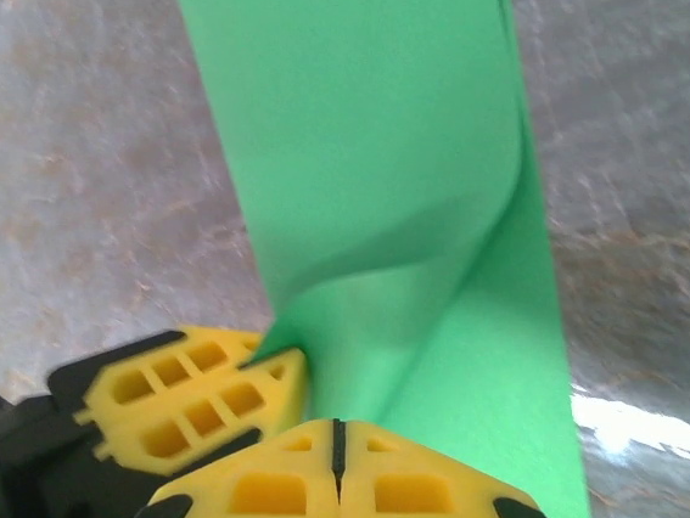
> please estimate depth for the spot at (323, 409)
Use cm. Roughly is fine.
15
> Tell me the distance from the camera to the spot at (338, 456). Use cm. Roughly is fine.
7
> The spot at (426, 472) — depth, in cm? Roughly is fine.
7
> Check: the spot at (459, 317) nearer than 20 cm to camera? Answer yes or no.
yes
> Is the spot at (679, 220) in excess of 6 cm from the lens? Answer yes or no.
yes
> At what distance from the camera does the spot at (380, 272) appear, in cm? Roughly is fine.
13
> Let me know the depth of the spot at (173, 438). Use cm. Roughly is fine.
12
